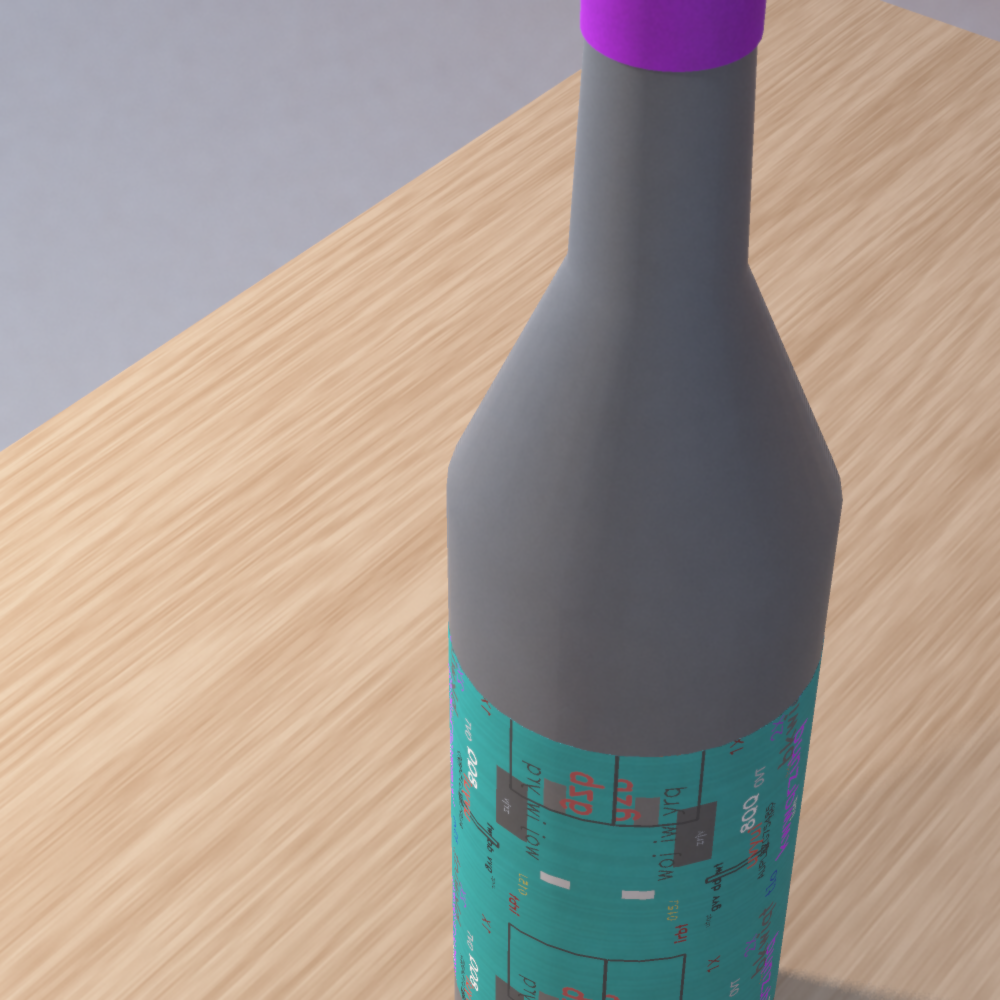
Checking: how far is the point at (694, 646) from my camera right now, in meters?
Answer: around 0.401 meters
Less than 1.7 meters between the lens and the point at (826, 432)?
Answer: yes
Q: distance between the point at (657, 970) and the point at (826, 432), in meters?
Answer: around 0.305 meters
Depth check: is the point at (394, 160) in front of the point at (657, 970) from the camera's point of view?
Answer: no
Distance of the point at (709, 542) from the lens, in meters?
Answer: around 0.393 meters
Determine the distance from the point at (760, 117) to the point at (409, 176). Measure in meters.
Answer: around 1.723 meters
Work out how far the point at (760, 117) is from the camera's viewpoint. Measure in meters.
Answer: around 0.884 meters
